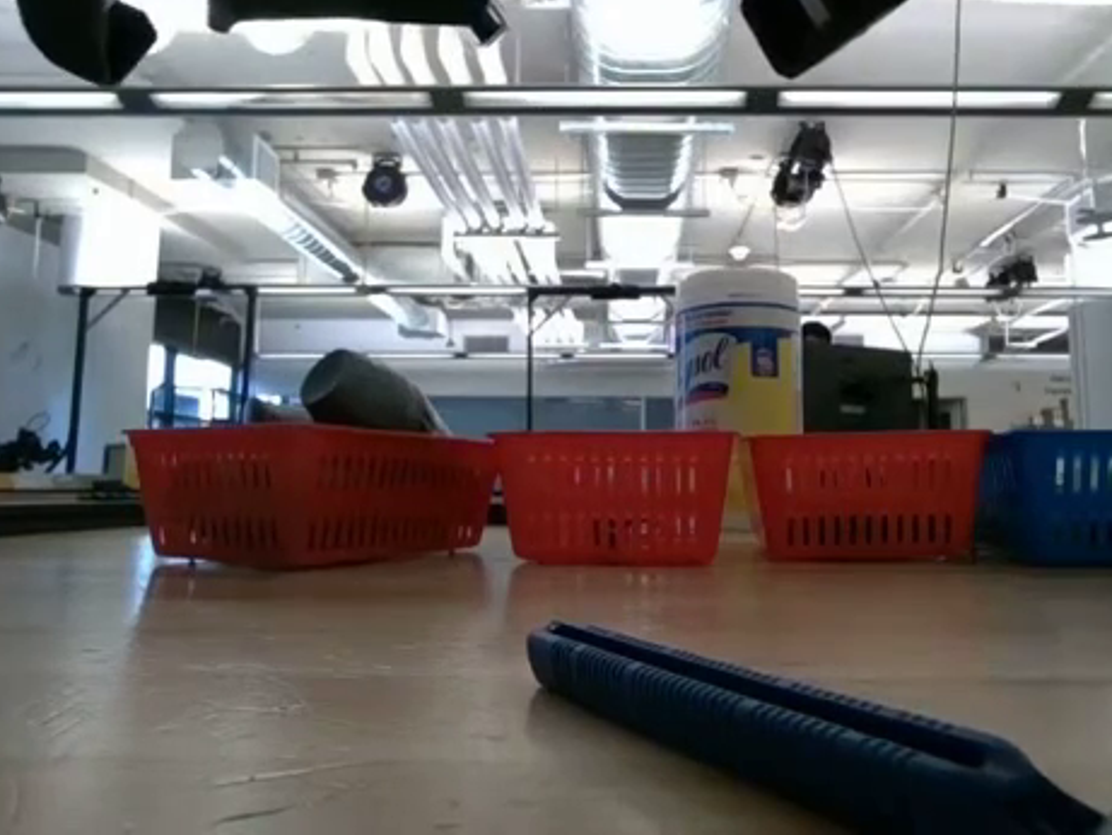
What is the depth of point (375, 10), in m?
0.24
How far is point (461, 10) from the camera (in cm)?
24.4
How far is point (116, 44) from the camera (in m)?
0.20
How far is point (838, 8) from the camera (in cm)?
25.0
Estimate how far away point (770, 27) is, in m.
0.28
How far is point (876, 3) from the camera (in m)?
0.23
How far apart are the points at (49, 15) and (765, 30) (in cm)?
21.2
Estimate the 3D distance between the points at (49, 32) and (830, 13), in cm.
21.7
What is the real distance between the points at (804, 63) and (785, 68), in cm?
1.1
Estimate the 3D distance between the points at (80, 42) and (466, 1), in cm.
10.4
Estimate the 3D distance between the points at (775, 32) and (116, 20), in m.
0.20
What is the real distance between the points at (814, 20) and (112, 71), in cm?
22.0
